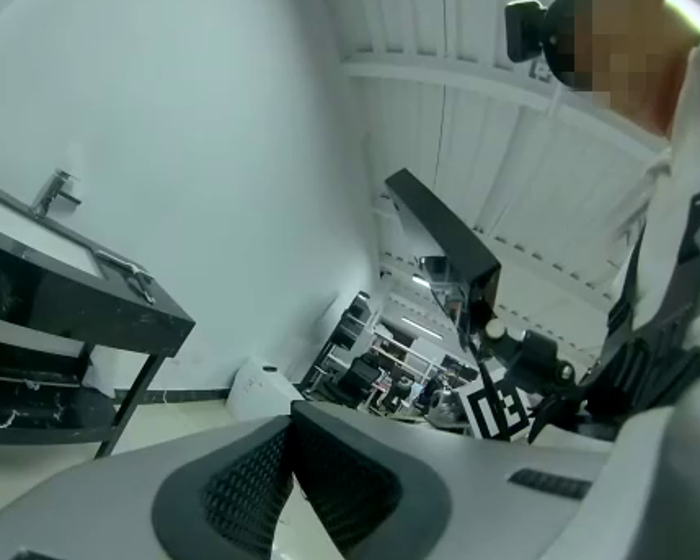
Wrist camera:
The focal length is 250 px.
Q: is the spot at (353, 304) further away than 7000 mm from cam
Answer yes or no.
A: no
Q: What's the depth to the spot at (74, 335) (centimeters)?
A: The spot at (74, 335) sits about 32.4 cm away.
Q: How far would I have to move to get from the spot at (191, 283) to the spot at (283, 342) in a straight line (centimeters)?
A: 136.5 cm
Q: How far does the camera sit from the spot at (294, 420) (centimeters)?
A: Roughly 9.5 cm.
